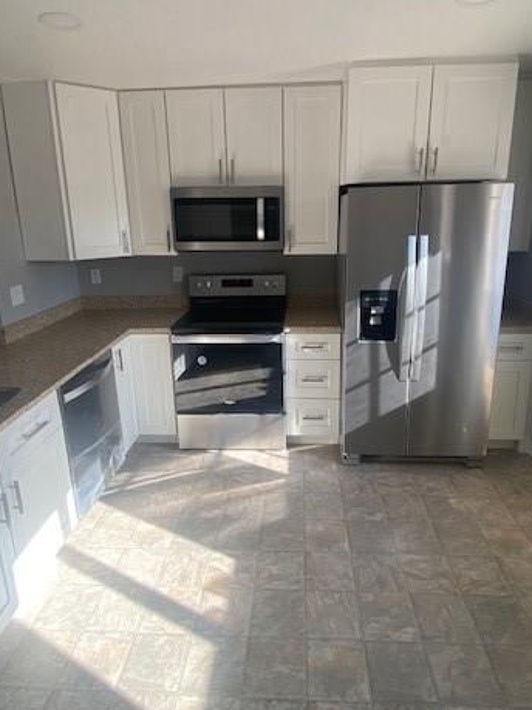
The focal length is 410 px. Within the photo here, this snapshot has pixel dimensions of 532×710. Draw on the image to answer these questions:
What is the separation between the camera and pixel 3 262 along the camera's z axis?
8.24ft

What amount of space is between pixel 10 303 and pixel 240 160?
172cm

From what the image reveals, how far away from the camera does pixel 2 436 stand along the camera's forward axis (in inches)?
67.5

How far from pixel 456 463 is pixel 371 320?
1.17 m

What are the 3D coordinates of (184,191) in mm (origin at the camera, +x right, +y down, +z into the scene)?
(-534, -1095, 2647)

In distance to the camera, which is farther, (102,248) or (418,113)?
(102,248)

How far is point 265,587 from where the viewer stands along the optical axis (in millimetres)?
2017

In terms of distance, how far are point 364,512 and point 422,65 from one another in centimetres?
256

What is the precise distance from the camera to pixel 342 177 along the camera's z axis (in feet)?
8.41

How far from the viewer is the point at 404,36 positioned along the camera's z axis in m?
1.81

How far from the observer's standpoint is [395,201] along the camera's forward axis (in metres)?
2.20

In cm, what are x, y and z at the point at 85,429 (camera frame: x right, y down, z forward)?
(-98, 39, 236)

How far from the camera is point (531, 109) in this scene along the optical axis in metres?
2.40

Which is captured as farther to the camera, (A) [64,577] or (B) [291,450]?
(B) [291,450]

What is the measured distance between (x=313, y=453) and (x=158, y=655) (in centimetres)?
152

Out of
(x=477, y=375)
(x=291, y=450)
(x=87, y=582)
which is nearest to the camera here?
(x=87, y=582)

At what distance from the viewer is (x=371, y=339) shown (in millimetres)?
2505

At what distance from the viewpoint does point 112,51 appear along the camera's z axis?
1950 mm

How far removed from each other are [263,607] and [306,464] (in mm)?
1058

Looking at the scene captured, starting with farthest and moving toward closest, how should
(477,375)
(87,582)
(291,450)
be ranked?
(291,450) → (477,375) → (87,582)

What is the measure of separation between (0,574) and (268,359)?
168 centimetres

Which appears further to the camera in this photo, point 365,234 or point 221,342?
point 221,342

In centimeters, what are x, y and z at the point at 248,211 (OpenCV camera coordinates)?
(-12, -97, 268)
